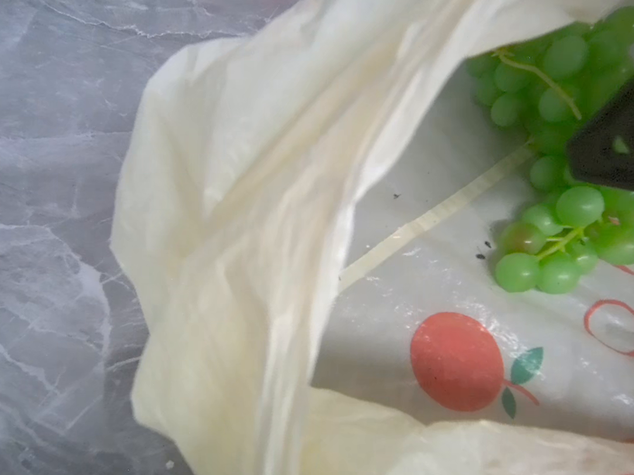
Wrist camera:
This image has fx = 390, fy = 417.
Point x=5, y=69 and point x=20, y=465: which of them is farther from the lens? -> point x=5, y=69
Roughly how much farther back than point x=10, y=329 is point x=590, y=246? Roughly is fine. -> approximately 7 centimetres
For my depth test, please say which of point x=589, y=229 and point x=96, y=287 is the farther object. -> point x=589, y=229
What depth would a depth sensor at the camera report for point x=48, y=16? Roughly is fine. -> approximately 25 centimetres
